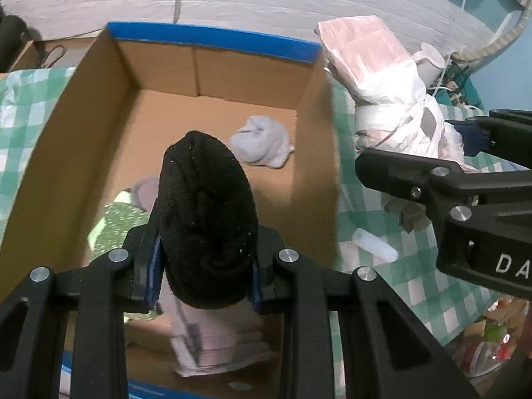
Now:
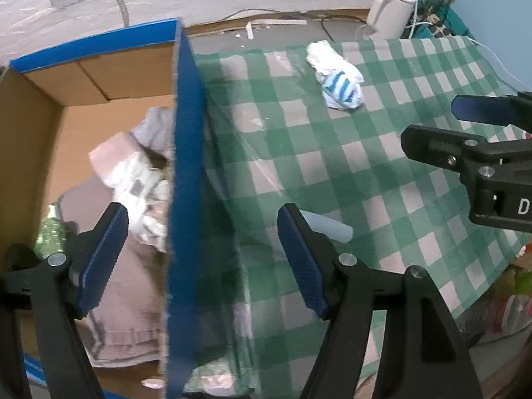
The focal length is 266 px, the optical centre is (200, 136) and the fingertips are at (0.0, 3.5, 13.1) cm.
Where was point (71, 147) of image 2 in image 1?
[147, 134]
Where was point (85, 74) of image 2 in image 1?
[193, 63]
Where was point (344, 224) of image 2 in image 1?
[391, 247]
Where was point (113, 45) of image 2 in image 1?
[241, 45]
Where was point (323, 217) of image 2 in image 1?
[377, 238]
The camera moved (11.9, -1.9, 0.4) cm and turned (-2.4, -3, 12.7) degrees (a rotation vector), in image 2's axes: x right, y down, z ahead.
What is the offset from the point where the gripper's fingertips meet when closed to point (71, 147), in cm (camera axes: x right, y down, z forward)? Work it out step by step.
Match in image 1: (147, 134)
Lens distortion: too large to triangulate
Estimated depth: about 31.3 cm
Right of the camera: about -16.6 cm
Down from the camera: about 1.5 cm
Offset = (right, down, depth) - fingertips = (-16.6, 1.5, 31.3) - (0.0, 3.5, 13.1) = (-16.6, -2.0, 18.2) cm
Between the fingers? no
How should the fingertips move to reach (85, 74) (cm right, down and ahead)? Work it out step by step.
Match in image 1: (193, 63)
Lens distortion: too large to triangulate
Estimated depth: about 27.8 cm
Right of the camera: about -13.2 cm
Down from the camera: about -7.0 cm
Offset = (right, down, depth) - fingertips = (-13.2, -7.0, 27.8) - (0.0, 3.5, 13.1) = (-13.2, -10.5, 14.7) cm
Between the fingers? no
